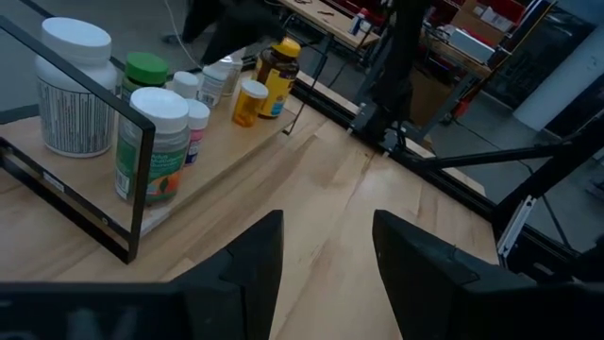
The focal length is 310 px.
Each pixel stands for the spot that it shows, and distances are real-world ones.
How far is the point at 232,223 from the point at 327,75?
3.248m

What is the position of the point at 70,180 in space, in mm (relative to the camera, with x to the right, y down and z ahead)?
(-241, 8, 312)

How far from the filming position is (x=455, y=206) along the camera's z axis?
29.10 inches

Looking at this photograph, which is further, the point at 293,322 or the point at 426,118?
the point at 426,118

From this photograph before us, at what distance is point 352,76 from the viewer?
3.734m

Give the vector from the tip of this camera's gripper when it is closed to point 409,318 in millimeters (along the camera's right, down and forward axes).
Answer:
(18, 20, -29)

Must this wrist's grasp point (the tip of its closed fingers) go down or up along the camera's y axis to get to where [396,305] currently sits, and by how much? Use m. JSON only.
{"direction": "down", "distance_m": 0.019}

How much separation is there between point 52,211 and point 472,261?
1.335 feet

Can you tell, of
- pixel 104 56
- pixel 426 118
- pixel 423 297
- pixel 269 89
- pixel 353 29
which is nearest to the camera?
pixel 423 297

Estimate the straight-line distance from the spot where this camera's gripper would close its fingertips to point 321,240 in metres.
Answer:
0.367

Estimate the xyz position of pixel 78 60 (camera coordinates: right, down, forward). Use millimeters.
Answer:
(-205, -102, 275)

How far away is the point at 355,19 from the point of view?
2.170 metres

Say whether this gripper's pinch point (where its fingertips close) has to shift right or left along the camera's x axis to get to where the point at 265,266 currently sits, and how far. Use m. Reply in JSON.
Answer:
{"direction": "left", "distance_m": 0.020}

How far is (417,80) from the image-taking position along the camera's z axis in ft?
8.835

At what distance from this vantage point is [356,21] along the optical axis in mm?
2164

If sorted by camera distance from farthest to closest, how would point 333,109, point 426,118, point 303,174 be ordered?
point 426,118 > point 333,109 > point 303,174

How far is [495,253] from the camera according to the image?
0.658 metres

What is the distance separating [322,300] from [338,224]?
0.483ft

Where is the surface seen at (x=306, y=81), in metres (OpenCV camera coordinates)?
(0.007, -0.266, 0.891)

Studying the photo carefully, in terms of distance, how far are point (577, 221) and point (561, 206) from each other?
22.3 centimetres

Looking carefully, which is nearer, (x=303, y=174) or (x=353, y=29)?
(x=303, y=174)

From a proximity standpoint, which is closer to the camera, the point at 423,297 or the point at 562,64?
the point at 423,297

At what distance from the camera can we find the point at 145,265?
12.97 inches

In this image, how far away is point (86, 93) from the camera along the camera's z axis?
11.42 inches

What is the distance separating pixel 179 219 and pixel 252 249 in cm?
34.9

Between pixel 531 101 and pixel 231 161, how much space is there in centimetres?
564.6

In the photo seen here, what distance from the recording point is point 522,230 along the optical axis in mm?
750
